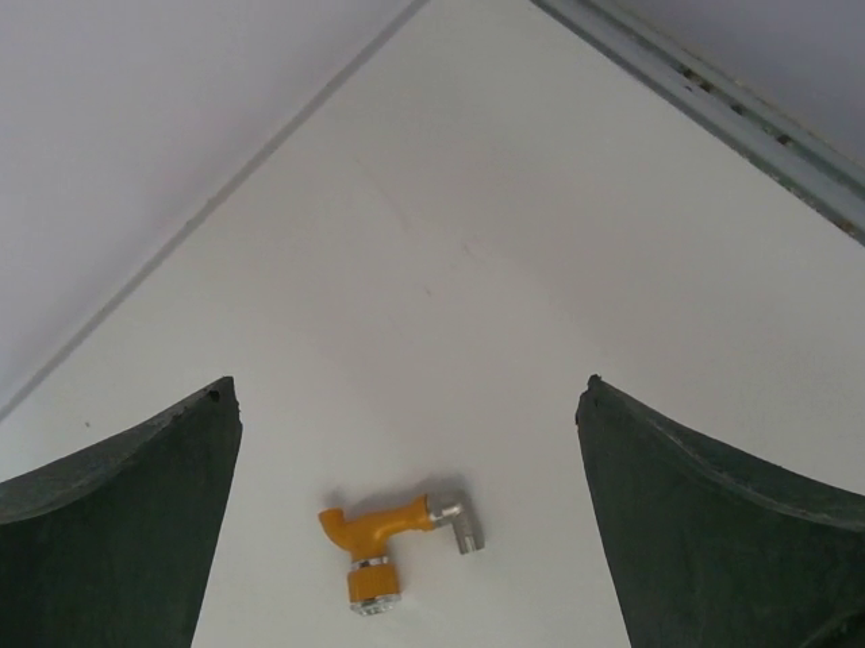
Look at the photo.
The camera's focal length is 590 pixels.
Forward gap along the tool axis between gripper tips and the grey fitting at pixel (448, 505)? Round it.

9 centimeters

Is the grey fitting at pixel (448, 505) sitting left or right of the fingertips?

Right

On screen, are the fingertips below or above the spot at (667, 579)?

Above

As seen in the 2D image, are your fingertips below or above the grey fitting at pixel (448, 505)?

Above

